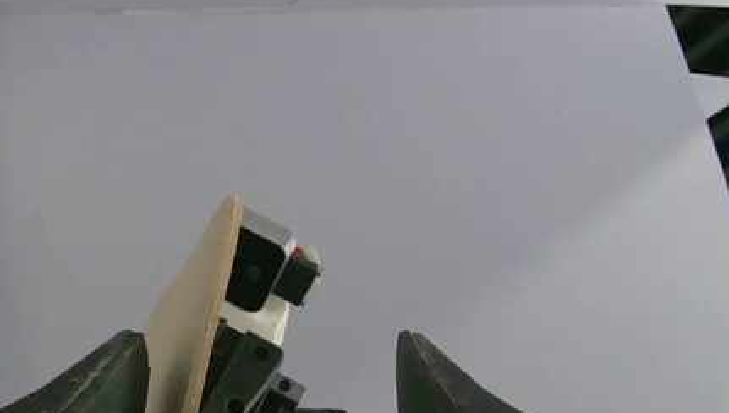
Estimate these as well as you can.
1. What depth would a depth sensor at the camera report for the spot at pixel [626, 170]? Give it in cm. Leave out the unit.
97.1
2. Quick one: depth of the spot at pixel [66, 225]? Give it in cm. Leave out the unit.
81.2
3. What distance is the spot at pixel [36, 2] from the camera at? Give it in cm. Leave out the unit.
86.6
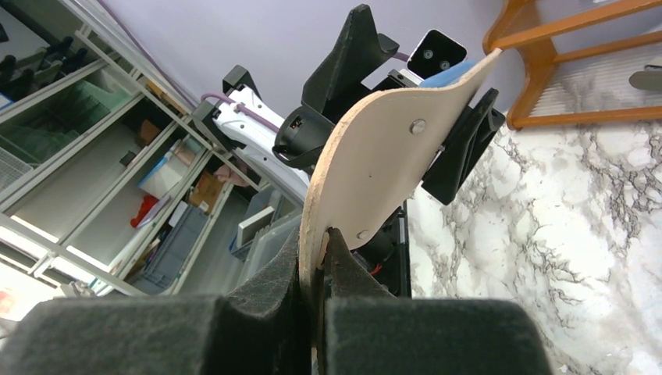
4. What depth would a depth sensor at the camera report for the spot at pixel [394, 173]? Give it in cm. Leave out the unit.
15.6
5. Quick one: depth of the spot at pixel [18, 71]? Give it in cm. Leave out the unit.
203.0
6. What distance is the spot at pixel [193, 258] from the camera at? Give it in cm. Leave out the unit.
216.1
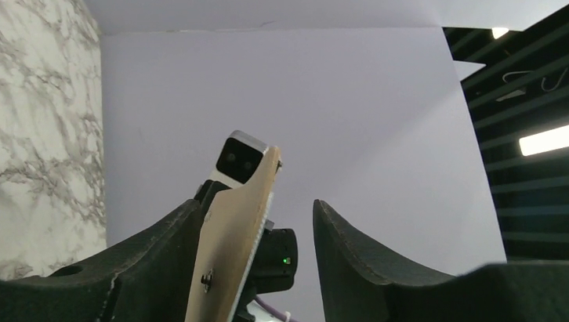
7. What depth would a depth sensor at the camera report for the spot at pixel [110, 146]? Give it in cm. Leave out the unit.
76.6
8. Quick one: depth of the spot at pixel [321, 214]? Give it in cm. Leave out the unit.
12.3
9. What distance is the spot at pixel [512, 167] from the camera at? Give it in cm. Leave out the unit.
214.7
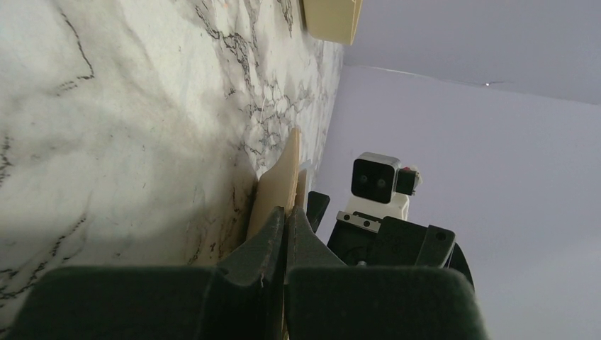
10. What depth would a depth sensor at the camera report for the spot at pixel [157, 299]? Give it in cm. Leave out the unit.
3.2
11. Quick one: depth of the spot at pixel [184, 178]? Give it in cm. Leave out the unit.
12.4
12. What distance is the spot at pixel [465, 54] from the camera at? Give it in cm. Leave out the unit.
73.2
